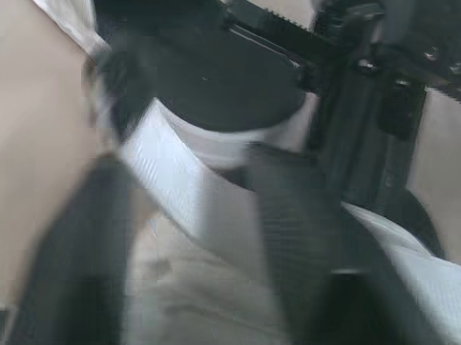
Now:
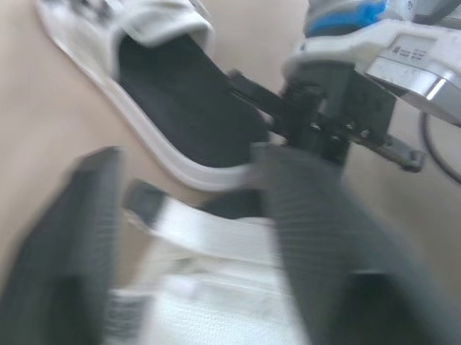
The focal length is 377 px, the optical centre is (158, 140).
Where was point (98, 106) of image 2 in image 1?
[84, 71]
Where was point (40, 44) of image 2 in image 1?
[19, 6]
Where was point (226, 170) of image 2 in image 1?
[241, 136]
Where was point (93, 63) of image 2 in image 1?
[70, 15]
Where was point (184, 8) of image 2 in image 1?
out of view
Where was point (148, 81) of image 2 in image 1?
[139, 31]
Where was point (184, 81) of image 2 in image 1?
[187, 29]
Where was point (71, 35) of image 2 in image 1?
out of view
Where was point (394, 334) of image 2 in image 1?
on the gripper
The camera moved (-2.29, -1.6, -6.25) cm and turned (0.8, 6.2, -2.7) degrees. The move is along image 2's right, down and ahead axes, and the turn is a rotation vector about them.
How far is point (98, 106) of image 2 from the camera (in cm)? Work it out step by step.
Same point in image 1: (84, 71)
Lens distortion: small
With the camera's turn undone = (84, 71) rotated by (-0.8, -6.2, 2.7) degrees = (44, 70)
Parallax in x = 44 − 98 = -54 px
Pixels from centre = 44 − 158 = -114 px
Depth = (focal length × move right − pixels from centre × move ahead) ÷ parallax = (377 × (-2.29) − (-114) × (-6.25)) ÷ (-54) = (-863.33 − 712.5) ÷ (-54) = -1575.83 ÷ (-54) = 29.2 cm
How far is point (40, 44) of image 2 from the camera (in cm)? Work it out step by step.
Same point in image 1: (19, 6)
Lens distortion: small
With the camera's turn undone = (19, 6) rotated by (-0.8, -6.2, 2.7) degrees = (-22, -2)
Parallax in x = -22 − 40 = -62 px
Pixels from centre = -22 − 158 = -180 px
Depth = (focal length × move right − pixels from centre × move ahead) ÷ parallax = (377 × (-2.29) − (-180) × (-6.25)) ÷ (-62) = (-863.33 − 1125) ÷ (-62) = -1988.33 ÷ (-62) = 32.1 cm
